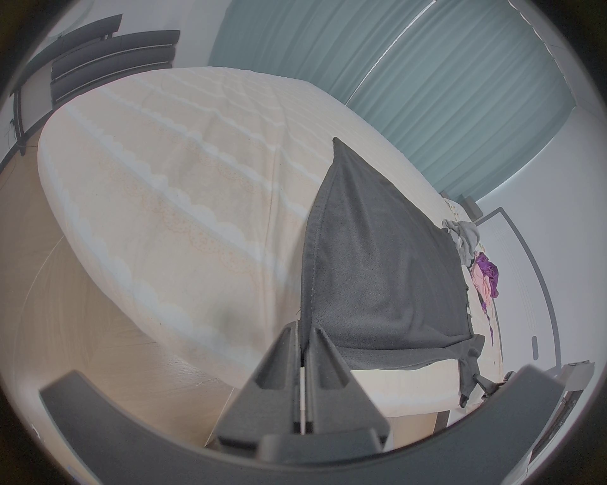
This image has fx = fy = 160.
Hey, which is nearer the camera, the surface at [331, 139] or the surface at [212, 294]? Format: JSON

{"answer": "surface at [212, 294]"}

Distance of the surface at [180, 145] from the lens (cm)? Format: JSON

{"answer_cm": 14.1}

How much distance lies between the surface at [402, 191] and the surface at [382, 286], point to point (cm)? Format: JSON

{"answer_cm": 38.2}

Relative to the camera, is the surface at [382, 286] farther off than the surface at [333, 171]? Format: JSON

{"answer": false}

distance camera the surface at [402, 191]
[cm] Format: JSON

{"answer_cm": 42.8}

